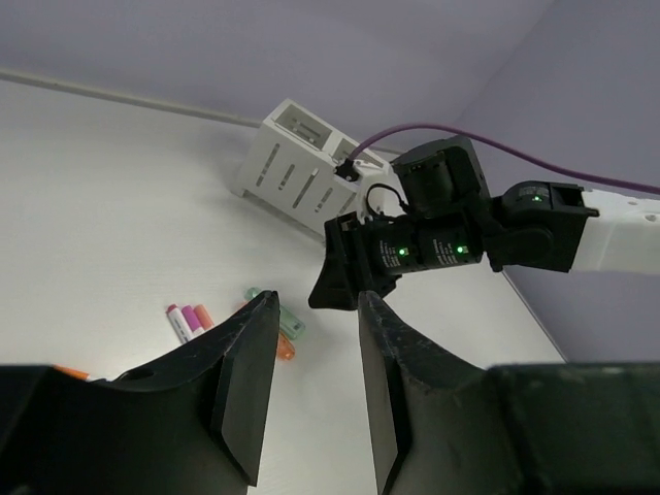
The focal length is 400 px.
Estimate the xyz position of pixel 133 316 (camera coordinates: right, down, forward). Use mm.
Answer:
(-206, 65, 414)

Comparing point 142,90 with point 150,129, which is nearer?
point 150,129

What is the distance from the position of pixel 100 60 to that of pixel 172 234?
31.8cm

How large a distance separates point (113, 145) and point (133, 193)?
0.092m

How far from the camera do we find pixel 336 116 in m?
0.872

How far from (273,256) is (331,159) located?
15.6cm

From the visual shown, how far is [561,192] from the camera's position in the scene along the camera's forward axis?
1.156ft

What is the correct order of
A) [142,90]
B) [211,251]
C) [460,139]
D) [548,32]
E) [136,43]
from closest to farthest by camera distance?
[460,139], [211,251], [136,43], [142,90], [548,32]

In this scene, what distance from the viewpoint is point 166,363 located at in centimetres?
8.0

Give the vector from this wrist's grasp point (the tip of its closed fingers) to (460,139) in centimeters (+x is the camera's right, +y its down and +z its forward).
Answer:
(11.5, -11.4, 19.5)

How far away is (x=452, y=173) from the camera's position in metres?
0.343

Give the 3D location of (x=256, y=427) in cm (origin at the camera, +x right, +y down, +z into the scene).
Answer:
(-2.0, 4.6, 10.7)

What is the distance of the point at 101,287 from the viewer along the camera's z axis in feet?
1.366

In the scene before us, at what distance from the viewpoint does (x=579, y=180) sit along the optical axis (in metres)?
0.789

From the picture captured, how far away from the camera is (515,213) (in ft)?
1.102

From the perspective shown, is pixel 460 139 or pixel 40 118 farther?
pixel 40 118

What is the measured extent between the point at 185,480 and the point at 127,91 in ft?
2.375

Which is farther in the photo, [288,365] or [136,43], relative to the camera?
[136,43]

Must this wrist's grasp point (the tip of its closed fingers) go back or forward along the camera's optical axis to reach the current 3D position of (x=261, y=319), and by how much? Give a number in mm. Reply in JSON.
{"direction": "back", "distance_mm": 36}

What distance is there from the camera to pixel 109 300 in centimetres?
41.2

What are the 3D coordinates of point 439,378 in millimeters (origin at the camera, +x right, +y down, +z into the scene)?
(10, 12, 39)

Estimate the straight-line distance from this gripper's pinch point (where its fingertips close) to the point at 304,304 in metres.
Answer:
0.394

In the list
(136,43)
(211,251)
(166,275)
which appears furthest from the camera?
(136,43)

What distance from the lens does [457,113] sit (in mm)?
1021

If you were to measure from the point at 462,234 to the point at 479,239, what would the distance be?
0.016 m

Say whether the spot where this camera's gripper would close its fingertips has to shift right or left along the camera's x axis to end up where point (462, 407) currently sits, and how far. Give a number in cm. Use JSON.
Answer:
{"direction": "right", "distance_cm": 1.9}

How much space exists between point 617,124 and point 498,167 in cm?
24.6
